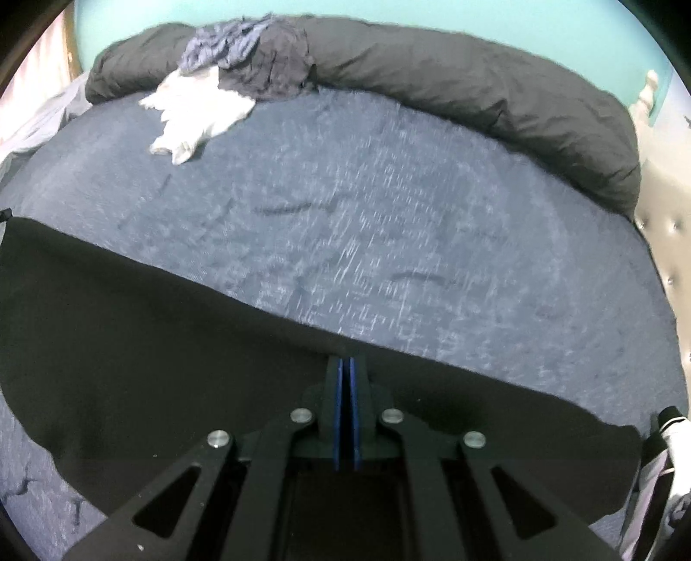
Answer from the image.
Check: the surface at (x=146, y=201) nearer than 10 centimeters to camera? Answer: No.
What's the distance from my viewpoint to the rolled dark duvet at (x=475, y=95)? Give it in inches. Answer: It's about 14.0 inches away.
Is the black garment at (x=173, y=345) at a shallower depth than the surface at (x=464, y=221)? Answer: Yes.
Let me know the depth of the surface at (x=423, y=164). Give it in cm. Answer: I'd estimate 32.2 centimeters.
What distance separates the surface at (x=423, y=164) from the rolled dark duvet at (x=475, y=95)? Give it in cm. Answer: Straight line: 25.3 centimeters.
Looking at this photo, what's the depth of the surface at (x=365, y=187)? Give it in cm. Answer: The surface at (x=365, y=187) sits about 27.5 centimeters away.
